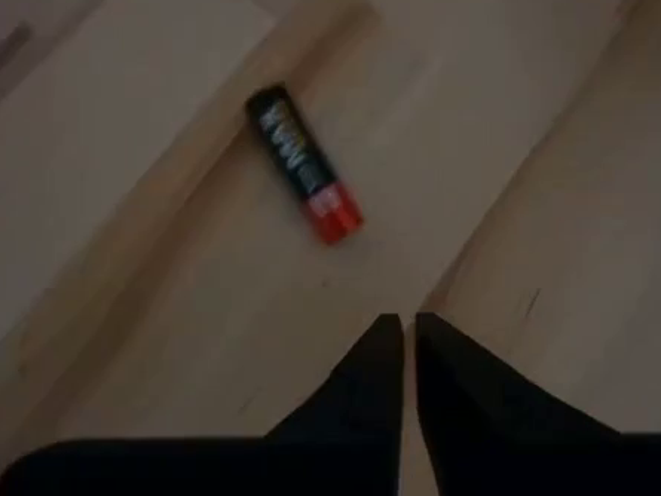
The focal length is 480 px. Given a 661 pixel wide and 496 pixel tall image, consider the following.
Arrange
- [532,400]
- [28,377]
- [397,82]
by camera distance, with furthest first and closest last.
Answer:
1. [397,82]
2. [28,377]
3. [532,400]

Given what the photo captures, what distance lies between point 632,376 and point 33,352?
0.188 m

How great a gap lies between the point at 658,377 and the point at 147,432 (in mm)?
170

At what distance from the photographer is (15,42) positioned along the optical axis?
142mm

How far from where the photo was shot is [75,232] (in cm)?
13.9

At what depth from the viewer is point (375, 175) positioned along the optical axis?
0.505 feet

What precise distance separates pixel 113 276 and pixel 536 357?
13.4cm

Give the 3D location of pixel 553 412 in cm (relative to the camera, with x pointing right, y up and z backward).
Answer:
(2.9, -2.2, -6.1)

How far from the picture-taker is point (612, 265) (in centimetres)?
16.4

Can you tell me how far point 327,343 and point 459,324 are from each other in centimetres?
4.3

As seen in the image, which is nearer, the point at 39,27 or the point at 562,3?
the point at 39,27

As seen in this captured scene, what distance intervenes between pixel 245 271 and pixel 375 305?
41 mm

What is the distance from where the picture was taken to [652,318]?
0.539ft

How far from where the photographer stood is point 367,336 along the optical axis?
91 millimetres

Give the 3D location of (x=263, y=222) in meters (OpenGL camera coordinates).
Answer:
(-0.020, 0.008, -0.147)

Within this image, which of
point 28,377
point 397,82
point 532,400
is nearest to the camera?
point 532,400

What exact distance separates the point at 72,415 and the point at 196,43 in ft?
0.368

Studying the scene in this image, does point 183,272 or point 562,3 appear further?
point 562,3

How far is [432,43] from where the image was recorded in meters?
0.162

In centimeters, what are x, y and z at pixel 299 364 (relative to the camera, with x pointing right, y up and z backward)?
(-0.9, -3.5, -14.4)

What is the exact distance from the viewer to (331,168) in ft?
0.464

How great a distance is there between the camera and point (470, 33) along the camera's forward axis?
0.539 ft
